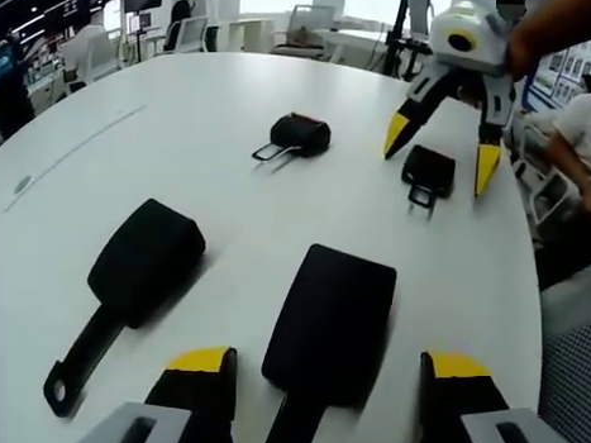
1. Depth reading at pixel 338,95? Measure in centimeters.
about 42.9 centimeters
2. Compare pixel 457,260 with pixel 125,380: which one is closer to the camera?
pixel 125,380
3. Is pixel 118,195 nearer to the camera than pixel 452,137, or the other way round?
pixel 118,195
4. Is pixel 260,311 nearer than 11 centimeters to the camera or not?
no
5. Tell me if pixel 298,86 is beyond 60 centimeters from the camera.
no
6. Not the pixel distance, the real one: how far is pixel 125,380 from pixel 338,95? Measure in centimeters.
about 47.6 centimeters
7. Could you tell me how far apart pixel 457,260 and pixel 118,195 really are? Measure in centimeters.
about 31.0 centimeters
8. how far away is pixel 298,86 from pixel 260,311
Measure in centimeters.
about 43.2 centimeters
